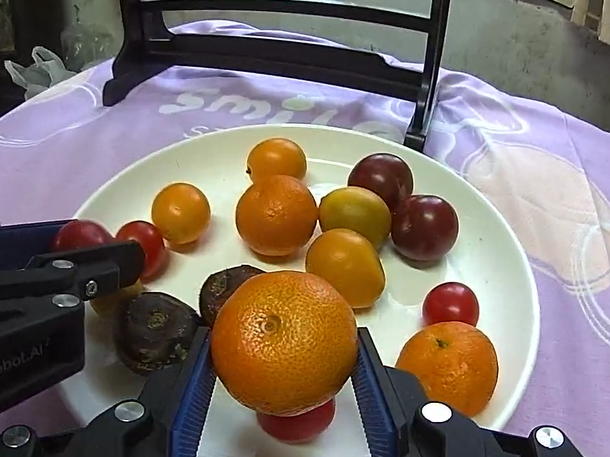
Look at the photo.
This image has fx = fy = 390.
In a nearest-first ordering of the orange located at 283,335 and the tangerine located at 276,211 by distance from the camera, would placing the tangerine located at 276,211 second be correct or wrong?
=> Correct.
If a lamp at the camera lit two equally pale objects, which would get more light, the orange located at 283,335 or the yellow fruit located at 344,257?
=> The orange.
